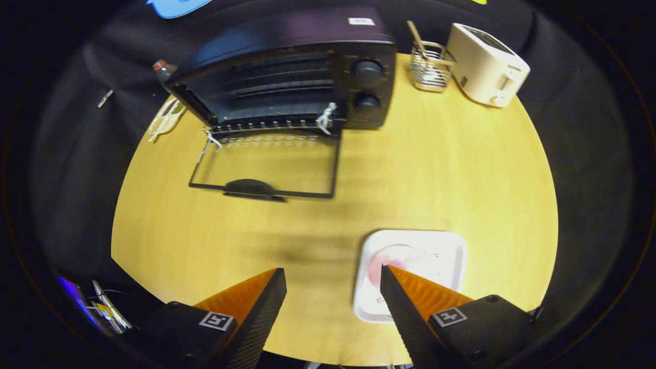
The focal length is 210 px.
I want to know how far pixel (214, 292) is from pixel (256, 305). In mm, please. Looks like 290mm.
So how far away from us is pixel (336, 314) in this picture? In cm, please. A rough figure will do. About 24cm from the camera.
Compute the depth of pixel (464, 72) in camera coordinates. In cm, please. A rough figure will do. Its depth is about 30cm.
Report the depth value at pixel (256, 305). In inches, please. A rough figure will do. The depth is 3in.
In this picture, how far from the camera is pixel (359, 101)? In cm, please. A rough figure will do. Close to 25cm.
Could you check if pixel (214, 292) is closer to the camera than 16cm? no
